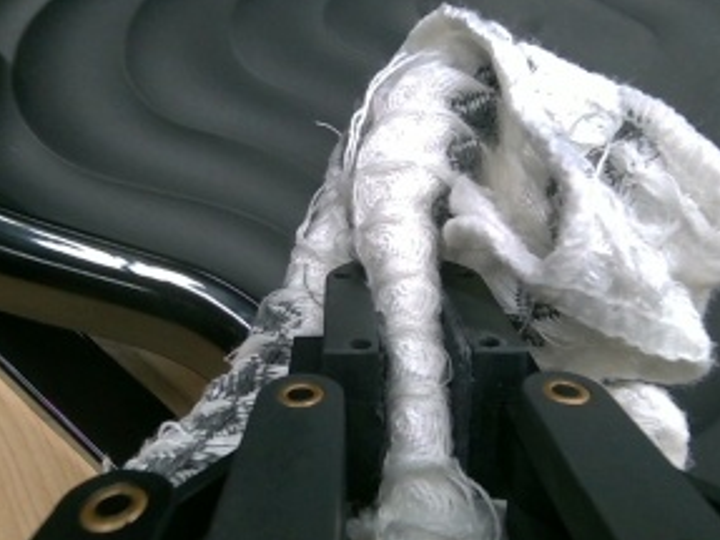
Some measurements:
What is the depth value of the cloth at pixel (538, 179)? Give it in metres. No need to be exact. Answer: 0.09 m
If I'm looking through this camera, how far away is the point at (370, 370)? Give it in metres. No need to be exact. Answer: 0.07 m
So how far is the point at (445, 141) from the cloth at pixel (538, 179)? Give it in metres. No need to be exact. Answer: 0.02 m
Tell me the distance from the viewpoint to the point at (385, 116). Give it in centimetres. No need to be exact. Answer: 10 cm
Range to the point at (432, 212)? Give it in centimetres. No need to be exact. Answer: 10 cm
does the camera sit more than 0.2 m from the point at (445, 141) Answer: no
